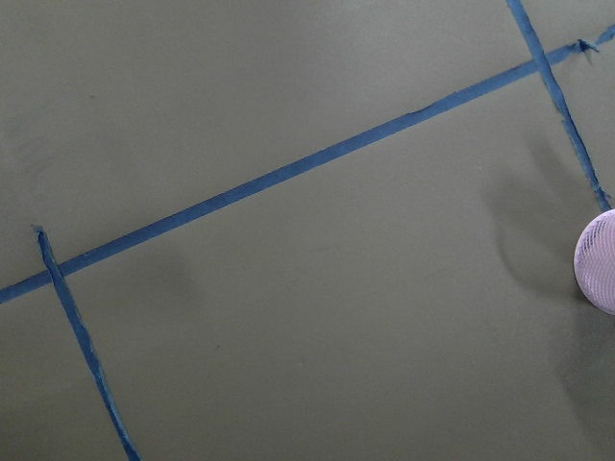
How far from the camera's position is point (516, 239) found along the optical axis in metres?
0.34

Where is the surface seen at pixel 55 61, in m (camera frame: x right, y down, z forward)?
(-0.191, -0.130, 0.337)

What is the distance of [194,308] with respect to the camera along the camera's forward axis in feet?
1.10

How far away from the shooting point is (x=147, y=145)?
0.34 meters

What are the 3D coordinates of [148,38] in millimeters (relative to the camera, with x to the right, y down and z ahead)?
(-121, -147, 338)

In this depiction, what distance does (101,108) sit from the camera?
1.104 ft

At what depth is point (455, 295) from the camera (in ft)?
1.11

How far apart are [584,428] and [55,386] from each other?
0.40m

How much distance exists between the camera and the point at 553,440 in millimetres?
336

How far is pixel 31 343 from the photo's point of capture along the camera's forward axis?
0.33 m

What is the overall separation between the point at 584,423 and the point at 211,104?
371 mm

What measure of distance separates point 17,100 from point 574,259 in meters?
0.44

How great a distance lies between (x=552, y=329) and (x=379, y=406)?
0.469ft

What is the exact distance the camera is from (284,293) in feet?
1.10

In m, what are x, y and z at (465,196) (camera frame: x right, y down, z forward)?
(0.119, -0.028, 0.339)

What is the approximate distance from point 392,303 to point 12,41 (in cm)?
34.9

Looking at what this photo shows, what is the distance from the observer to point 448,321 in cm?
33.6

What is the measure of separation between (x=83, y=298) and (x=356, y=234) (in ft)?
0.69
